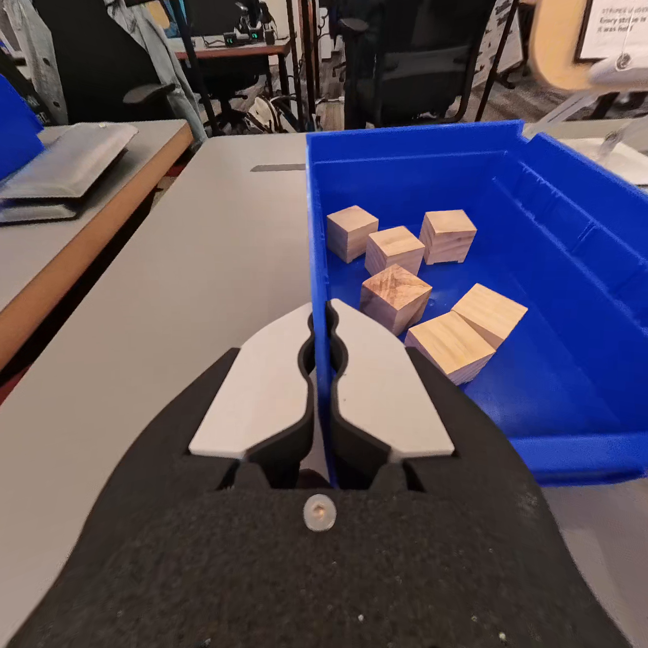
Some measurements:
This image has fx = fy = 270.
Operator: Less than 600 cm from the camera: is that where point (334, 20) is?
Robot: yes
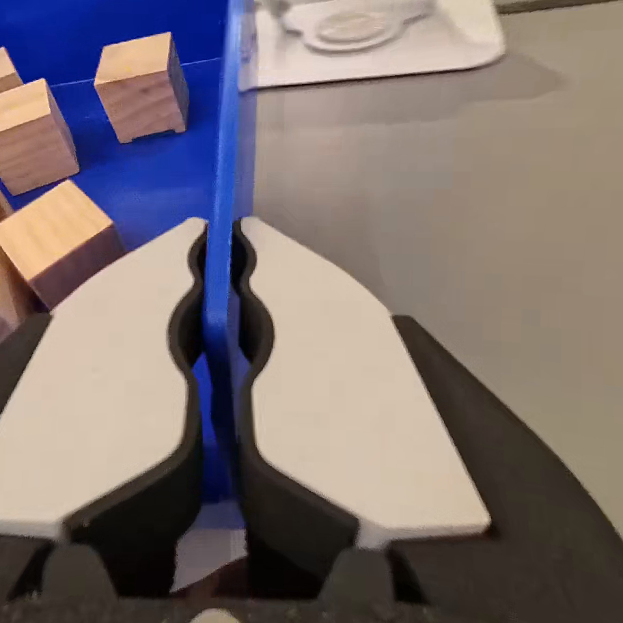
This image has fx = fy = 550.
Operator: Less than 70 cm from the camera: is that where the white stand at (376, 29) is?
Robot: yes
